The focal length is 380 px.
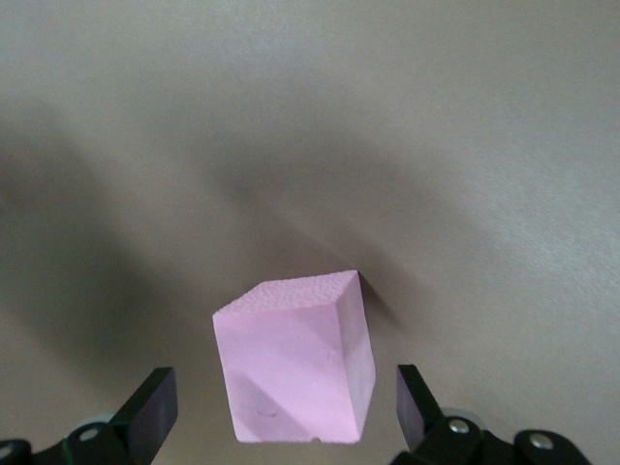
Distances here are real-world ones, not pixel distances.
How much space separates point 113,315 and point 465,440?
0.239 meters

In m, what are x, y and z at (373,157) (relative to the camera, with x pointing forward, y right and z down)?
(0.196, 0.032, -0.040)

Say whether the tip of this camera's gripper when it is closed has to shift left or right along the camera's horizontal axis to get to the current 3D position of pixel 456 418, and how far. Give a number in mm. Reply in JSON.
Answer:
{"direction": "right", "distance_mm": 53}

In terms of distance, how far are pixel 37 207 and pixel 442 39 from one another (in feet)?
0.931

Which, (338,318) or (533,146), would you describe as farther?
(533,146)

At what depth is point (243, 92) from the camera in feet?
0.694

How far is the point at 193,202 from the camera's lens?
230 millimetres

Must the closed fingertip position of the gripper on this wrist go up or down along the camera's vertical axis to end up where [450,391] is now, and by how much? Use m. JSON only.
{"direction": "down", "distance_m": 0.025}

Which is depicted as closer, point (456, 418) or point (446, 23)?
point (456, 418)

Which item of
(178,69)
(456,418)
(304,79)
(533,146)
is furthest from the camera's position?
(178,69)

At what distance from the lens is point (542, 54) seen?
16.9cm

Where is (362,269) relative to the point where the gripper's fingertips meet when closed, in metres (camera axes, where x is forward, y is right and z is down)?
(0.041, 0.038, -0.040)

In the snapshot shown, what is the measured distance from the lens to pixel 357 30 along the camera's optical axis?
7.48 inches

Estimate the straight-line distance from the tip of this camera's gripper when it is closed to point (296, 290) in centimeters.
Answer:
3.9

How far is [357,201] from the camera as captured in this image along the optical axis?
201 mm

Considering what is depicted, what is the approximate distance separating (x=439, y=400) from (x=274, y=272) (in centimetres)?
11.5

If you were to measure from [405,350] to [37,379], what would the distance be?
28.3 cm

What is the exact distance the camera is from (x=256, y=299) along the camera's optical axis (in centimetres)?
18.0

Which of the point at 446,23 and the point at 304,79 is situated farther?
the point at 304,79

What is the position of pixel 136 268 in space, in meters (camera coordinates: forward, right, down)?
(0.248, -0.117, 0.023)

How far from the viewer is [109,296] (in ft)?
0.843

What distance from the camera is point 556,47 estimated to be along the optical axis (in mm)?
167

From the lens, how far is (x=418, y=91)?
18.6 cm

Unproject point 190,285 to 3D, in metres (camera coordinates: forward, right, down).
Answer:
(0.238, -0.078, 0.033)

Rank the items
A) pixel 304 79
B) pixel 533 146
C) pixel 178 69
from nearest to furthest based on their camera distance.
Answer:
pixel 533 146 < pixel 304 79 < pixel 178 69

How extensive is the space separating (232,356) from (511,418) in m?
0.148

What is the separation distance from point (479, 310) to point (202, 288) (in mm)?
160
